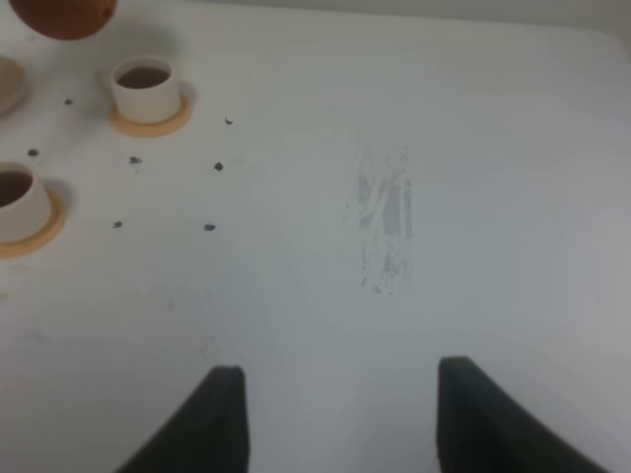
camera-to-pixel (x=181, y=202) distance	46.8 centimetres.
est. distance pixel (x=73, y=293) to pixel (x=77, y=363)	5.6 centimetres.
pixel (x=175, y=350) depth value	38.2 centimetres.
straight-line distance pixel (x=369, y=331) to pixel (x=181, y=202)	18.3 centimetres.
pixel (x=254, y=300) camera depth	40.8 centimetres.
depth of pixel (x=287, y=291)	41.4 centimetres.
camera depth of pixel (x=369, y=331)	39.4 centimetres.
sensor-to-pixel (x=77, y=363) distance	37.5 centimetres.
